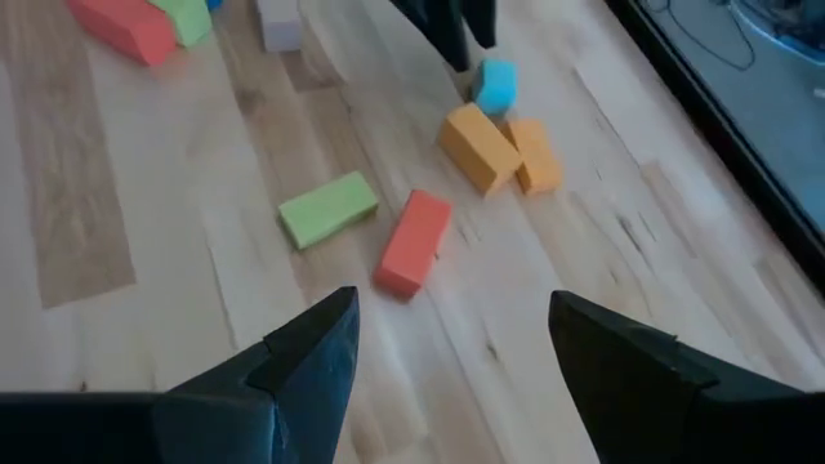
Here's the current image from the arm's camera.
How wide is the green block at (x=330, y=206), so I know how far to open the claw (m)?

0.032 m

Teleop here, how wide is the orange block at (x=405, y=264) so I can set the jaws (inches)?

1.1 in

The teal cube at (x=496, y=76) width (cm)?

3.4 cm

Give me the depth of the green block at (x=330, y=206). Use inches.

10.8 in

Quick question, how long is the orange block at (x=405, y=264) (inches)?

2.7 in

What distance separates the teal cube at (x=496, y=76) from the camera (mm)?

337 mm

